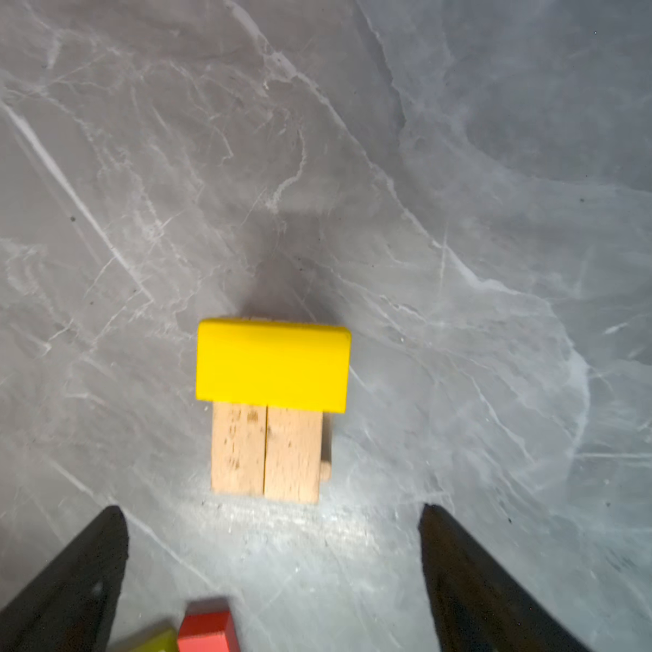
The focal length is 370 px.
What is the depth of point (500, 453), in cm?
19.7
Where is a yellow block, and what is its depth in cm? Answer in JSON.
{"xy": [264, 363], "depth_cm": 14.2}
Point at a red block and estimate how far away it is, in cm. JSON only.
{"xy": [206, 632], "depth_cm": 21.0}
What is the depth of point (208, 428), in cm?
21.2
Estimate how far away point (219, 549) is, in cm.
21.9
